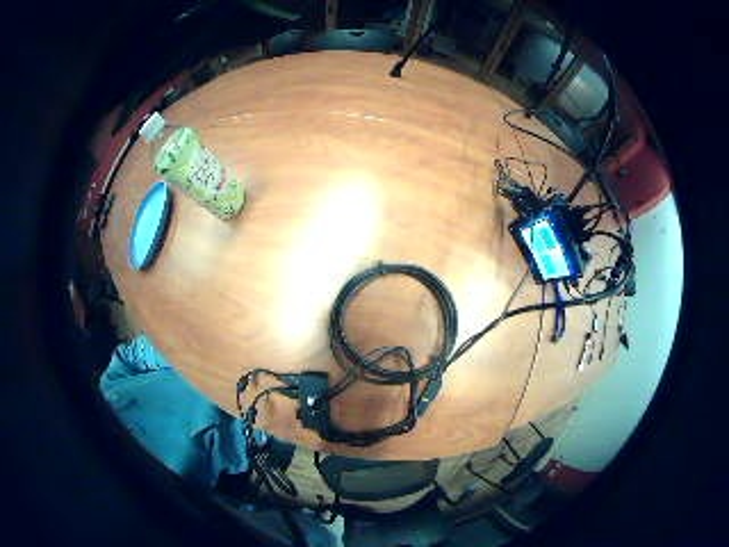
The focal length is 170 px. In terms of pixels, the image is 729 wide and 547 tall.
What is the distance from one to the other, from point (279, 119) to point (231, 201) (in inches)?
9.49

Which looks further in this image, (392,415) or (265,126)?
(265,126)

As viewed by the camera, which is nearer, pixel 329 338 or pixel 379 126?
pixel 329 338

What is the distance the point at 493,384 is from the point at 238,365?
15.79 inches

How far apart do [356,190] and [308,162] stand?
0.104m

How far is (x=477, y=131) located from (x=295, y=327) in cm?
54.1

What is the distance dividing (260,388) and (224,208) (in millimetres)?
282

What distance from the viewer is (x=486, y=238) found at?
24.6 cm

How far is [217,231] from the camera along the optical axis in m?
0.231

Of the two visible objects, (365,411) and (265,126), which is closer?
(365,411)

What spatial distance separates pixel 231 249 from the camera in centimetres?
22.6

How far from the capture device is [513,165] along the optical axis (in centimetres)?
27.9

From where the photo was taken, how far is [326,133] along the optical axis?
0.898 ft

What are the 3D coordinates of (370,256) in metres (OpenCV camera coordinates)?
(0.000, -0.010, 0.232)

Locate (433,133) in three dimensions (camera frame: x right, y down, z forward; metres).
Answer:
(0.130, -0.265, 0.282)

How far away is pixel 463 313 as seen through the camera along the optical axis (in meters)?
0.224

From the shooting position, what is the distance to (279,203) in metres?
0.242

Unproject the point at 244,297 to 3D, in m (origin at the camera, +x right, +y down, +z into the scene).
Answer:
(-0.183, 0.050, 0.214)

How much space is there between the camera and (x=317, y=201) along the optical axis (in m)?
0.245

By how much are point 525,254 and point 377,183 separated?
0.920 ft

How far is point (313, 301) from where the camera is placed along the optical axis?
217mm
